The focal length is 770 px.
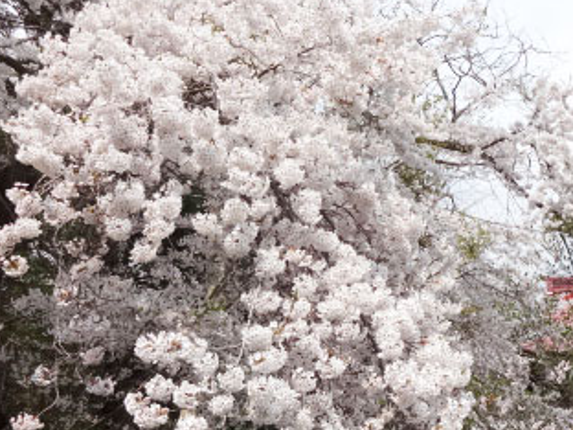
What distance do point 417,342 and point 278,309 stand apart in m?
0.89

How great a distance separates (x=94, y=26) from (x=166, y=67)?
2.82 ft

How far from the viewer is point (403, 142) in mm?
6153

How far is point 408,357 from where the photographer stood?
4.70m

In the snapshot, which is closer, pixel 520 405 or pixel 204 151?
pixel 204 151

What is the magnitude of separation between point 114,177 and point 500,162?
13.7ft

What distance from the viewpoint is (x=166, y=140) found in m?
5.12

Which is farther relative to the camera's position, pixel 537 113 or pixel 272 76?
pixel 537 113

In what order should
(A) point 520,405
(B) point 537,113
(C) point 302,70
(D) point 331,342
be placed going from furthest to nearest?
(A) point 520,405
(B) point 537,113
(C) point 302,70
(D) point 331,342

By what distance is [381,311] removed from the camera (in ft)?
15.4

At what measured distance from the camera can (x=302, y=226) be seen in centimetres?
495

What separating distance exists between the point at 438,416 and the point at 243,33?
9.57ft

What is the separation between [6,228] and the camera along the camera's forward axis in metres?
5.06

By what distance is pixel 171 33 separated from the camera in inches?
218

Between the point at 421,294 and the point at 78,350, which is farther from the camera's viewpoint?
the point at 78,350

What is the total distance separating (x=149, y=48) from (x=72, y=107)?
0.76 m

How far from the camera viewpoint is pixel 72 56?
553cm

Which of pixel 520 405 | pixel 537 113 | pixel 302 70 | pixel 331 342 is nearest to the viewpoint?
pixel 331 342

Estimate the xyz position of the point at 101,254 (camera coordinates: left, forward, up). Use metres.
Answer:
(1.24, 5.56, -0.28)

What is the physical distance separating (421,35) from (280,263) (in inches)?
127

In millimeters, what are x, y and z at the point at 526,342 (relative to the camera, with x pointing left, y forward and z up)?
(-3339, 10379, -1779)

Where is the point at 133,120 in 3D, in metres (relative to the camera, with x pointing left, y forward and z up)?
(0.94, 5.08, 0.58)

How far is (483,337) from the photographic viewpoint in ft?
26.0
